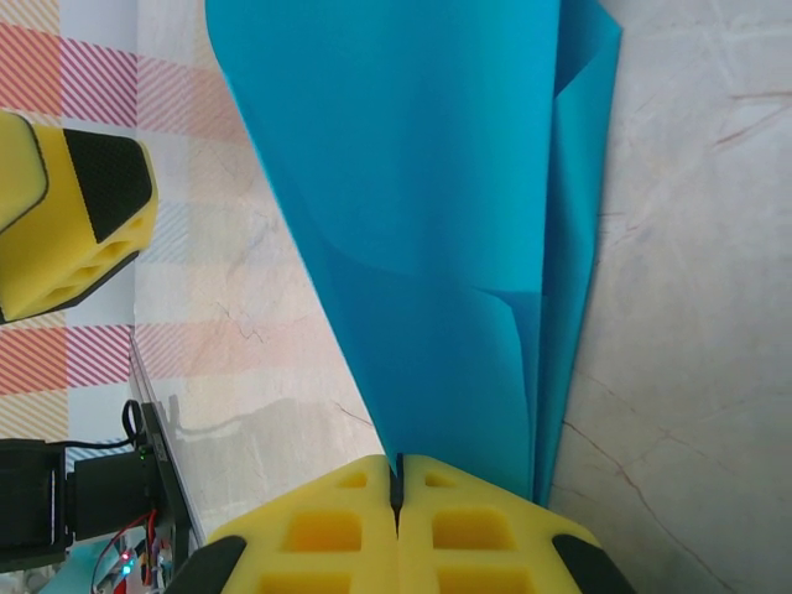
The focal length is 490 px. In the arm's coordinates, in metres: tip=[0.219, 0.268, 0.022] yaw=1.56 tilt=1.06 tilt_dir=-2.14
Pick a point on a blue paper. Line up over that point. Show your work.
Blue paper: at (402, 118)
Where the gripper would land: (455, 468)
Error right in the picture ≈ 0.004 m
Error up in the picture ≈ 0.068 m
Picture right, in the arm's axes = (cos(yaw), sin(yaw)) = (cos(1.56), sin(1.56)) = (0.011, 1.000)
Picture up, in the arm's axes = (-sin(yaw), cos(yaw)) = (-1.000, 0.011)
Move = error right * picture right + error up * picture up = 0.004 * (0.011, 1.000) + 0.068 * (-1.000, 0.011) = (-0.068, 0.005) m
Goal = tip + move = (0.219, 0.268) + (-0.068, 0.005) = (0.151, 0.273) m
Distance to move = sqrt((-0.068)^2 + 0.005^2) = 0.068 m
Lined up before moving (within 0.02 m)? 0.068 >= 0.02, so no
